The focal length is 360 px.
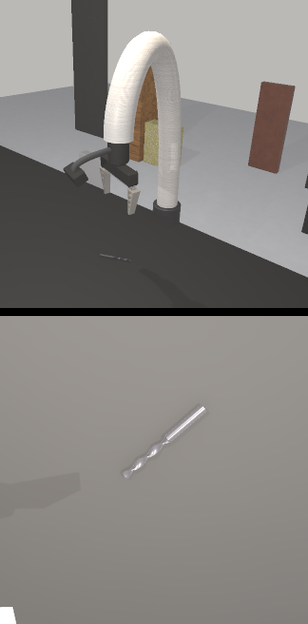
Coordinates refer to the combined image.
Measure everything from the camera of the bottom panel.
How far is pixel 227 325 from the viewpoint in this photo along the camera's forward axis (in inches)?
9.48

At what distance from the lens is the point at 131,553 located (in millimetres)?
321

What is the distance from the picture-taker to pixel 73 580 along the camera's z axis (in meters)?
0.332

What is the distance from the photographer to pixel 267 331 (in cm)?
24.4

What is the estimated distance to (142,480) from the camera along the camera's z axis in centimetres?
28.9

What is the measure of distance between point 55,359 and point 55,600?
0.743 feet

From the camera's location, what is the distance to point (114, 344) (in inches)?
9.53

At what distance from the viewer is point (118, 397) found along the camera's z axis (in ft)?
0.848

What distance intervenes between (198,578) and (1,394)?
0.765ft

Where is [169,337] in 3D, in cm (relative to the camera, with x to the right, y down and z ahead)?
(1.1, -9.0, 24.2)

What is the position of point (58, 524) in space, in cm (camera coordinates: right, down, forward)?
(-8.2, 4.7, 30.4)

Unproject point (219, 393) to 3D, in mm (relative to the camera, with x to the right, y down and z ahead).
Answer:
(47, -56, 261)

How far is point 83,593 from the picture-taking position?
0.340 m

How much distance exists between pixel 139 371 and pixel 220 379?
2.32 inches

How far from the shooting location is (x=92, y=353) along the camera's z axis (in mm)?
244
